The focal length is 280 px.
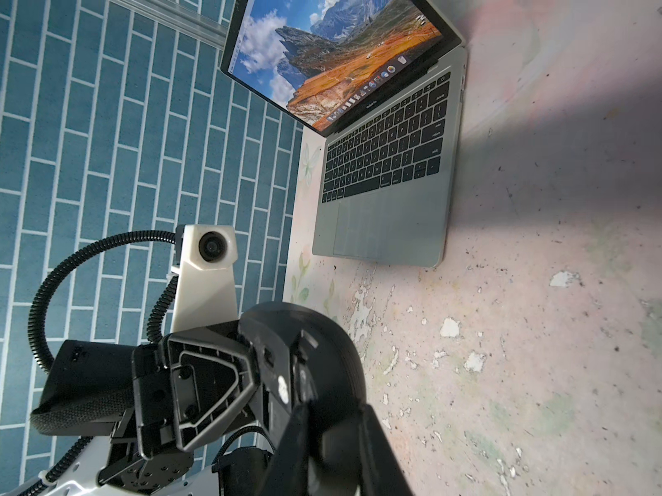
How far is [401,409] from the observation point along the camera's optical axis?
311 millimetres

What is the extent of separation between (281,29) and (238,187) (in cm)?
38.7

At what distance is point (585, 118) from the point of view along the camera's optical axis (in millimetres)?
201

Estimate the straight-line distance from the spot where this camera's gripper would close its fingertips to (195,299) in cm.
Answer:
11.7

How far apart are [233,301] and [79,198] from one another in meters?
0.56

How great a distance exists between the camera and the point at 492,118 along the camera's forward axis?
259mm

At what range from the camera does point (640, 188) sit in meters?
0.17

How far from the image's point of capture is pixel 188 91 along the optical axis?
0.61 m

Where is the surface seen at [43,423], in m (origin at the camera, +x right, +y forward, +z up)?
(-0.196, 0.182, -0.111)

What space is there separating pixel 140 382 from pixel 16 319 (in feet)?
1.87

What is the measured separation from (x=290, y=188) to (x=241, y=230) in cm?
16.2

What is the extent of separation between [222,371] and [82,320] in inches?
22.91

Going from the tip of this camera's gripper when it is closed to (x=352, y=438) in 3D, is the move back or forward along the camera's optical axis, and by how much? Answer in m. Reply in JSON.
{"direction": "back", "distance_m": 0.019}

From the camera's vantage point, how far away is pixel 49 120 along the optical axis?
0.51 m

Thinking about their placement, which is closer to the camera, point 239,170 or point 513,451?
point 513,451

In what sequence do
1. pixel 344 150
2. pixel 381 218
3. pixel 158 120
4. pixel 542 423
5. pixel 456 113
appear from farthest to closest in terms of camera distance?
pixel 158 120
pixel 344 150
pixel 381 218
pixel 456 113
pixel 542 423

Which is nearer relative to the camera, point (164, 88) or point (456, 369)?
point (456, 369)

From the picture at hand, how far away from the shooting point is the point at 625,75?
18.6 centimetres

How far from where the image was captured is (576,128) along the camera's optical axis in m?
0.20

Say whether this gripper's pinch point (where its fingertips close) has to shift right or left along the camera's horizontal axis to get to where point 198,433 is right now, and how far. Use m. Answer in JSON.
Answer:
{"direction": "left", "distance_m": 0.071}

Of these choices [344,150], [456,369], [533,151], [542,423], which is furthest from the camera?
[344,150]

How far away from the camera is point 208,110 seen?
0.64 metres

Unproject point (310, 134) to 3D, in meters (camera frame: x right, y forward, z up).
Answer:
(-0.048, 0.644, 0.240)

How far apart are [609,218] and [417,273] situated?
0.16 meters

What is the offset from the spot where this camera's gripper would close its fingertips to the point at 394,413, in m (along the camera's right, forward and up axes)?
(0.074, 0.226, -0.126)

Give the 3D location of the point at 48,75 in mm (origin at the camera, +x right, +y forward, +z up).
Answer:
(-515, 508, 294)

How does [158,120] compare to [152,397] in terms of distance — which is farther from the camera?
[158,120]
